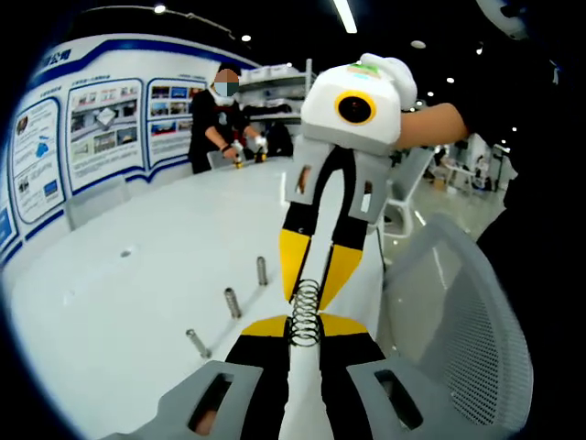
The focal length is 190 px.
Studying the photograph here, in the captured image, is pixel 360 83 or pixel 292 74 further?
pixel 292 74

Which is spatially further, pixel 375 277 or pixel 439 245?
pixel 375 277

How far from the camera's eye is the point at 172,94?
1.591 meters

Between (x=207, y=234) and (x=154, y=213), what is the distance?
346mm

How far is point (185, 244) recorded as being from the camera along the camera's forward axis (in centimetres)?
43.9

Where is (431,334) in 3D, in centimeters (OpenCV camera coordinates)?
(19.1, 15.6, 19.5)

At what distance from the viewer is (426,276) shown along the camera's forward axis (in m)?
0.260

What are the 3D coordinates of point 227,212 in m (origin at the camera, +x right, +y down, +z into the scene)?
(-0.236, -0.042, 0.621)

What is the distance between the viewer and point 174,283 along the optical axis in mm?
313

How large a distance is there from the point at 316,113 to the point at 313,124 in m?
0.011

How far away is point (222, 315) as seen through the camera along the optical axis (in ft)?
0.873

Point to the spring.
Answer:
[304, 308]

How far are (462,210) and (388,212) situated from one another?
298.6cm

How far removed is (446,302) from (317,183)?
0.250m

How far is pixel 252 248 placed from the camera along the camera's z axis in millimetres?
439

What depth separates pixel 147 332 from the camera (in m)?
0.204

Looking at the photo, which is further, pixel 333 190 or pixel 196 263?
pixel 333 190

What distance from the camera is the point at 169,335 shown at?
213mm
